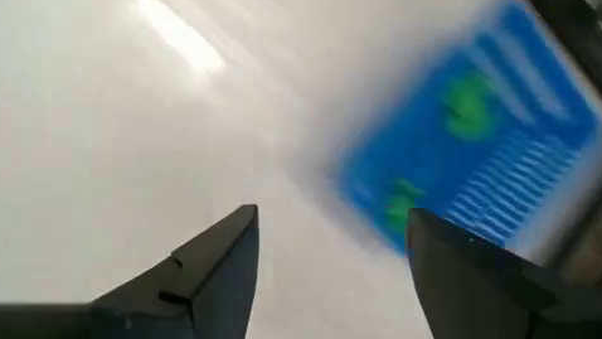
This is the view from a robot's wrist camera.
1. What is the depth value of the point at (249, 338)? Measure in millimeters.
Roughly 228 mm.
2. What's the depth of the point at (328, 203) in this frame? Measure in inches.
9.3 in.
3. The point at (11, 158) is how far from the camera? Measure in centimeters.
Looks like 19.4 cm.
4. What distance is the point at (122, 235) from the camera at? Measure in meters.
I'd say 0.209 m.
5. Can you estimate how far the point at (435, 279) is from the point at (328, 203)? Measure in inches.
That's roughly 5.8 in.
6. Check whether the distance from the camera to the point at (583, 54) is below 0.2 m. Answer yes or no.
no
